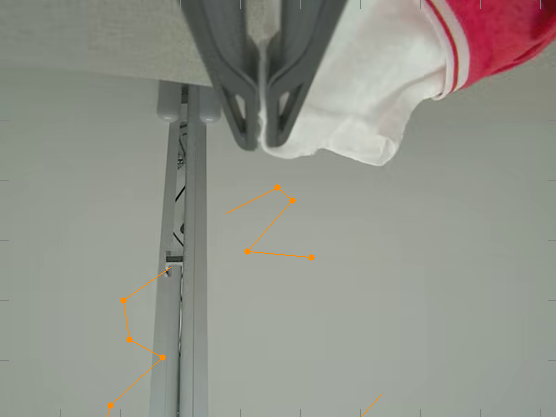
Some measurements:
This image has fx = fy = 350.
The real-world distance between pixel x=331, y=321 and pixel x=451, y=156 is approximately 0.449 metres.
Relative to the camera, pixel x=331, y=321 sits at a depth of 0.550 metres.
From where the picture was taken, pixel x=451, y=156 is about 0.742 metres away.
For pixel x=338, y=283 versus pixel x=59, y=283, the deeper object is pixel x=338, y=283.
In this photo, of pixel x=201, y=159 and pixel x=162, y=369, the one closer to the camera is pixel x=162, y=369.
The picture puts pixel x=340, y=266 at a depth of 0.584 metres.
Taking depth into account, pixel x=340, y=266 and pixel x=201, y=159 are 0.292 metres apart.
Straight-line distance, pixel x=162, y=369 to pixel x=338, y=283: 0.284 metres.
